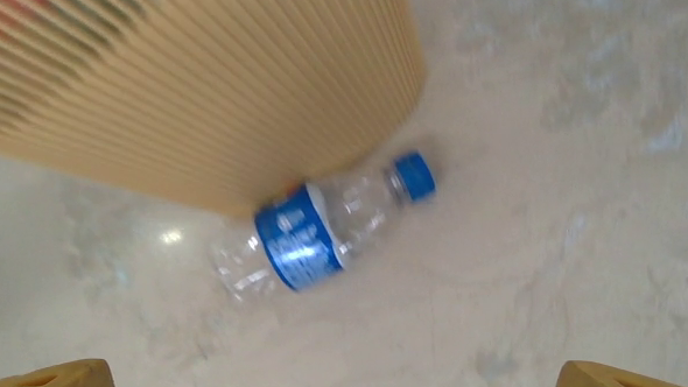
The blue-capped bottle sits 19.4 cm from the gripper's fingertips.
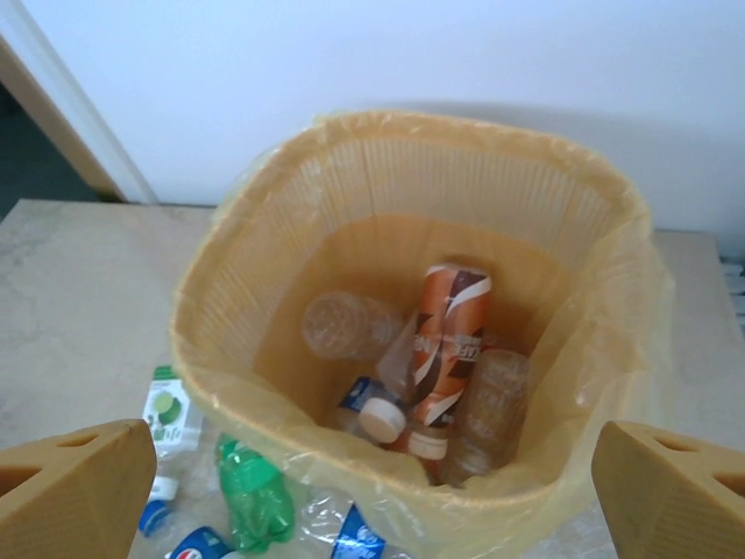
The bin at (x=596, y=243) sits 23.5 cm from the gripper's fingertips.
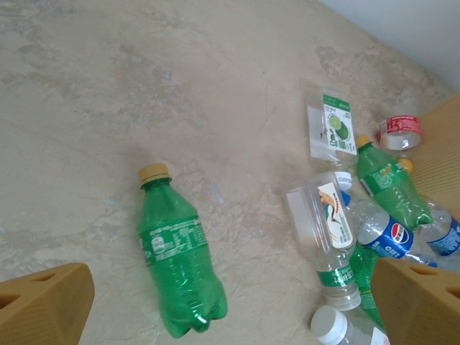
The blue label at (x=395, y=241) sits 35.3 cm from the gripper's fingertips.
